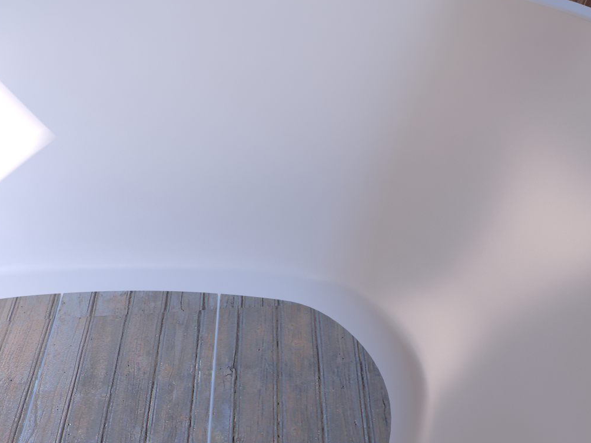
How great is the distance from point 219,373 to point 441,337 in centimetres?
47

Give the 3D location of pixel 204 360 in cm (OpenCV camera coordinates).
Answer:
(-20, 31, 115)

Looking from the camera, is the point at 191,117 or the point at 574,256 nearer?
the point at 574,256

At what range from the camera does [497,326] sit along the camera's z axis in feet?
3.09

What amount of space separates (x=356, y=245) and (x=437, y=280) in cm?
19

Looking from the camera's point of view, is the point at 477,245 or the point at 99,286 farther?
the point at 99,286

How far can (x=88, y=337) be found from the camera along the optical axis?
1202mm

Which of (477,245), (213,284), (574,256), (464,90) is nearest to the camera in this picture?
(574,256)

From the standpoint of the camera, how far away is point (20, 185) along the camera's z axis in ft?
3.86

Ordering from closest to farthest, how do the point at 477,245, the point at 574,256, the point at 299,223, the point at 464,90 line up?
the point at 574,256, the point at 464,90, the point at 477,245, the point at 299,223

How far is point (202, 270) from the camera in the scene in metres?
1.27

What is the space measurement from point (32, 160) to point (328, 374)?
793 mm

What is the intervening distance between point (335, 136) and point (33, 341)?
83cm

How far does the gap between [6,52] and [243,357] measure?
0.77 meters

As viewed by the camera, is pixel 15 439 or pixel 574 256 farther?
pixel 15 439

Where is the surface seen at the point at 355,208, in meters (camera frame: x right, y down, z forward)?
(0.13, -0.03, 1.12)

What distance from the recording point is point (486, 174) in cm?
92

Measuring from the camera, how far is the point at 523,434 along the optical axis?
81cm

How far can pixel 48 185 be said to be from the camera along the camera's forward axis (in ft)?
3.87

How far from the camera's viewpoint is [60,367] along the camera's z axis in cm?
116

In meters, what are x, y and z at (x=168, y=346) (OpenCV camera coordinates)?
(-0.29, 0.28, 1.18)

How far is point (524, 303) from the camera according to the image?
89cm

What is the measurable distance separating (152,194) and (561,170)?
32.5 inches
